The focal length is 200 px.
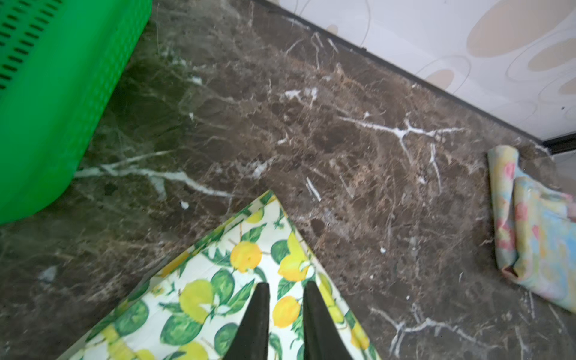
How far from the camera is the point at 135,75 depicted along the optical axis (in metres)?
0.165

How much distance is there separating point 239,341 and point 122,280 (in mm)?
122

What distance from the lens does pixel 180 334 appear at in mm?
137

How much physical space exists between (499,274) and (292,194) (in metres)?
0.346

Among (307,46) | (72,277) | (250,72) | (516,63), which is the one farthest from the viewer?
(516,63)

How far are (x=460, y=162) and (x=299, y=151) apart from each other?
0.282 m

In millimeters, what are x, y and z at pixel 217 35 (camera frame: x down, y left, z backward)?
(-135, 68, -201)

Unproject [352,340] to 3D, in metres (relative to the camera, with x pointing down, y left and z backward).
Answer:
(0.137, -0.061, -0.183)

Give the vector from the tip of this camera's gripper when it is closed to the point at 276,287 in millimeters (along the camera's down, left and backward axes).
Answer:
(32, 8, -70)

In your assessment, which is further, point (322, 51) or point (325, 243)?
point (322, 51)

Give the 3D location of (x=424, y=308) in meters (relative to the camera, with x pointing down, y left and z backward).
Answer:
(0.138, -0.160, -0.231)

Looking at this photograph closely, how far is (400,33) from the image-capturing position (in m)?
0.295

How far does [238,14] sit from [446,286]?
1.265ft

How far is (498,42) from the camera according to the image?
298mm

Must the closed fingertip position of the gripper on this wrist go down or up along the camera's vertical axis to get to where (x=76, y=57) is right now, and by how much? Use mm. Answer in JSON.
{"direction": "up", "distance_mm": 90}

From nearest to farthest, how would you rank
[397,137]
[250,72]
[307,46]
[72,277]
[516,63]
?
[72,277] → [250,72] → [307,46] → [397,137] → [516,63]

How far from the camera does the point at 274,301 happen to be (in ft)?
0.535

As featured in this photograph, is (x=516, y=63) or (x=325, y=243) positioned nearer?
(x=325, y=243)

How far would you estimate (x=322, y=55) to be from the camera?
251 mm

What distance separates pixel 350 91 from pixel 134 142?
23.6 centimetres

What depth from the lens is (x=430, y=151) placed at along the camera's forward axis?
0.966 feet

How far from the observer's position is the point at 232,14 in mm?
212

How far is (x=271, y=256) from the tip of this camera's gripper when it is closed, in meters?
0.076

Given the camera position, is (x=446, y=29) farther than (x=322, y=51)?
Yes

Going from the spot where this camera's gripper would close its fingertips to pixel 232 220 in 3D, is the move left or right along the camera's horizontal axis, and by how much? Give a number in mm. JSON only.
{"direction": "left", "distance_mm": 44}

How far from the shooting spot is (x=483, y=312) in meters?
0.268

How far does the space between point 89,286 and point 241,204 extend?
0.358 ft
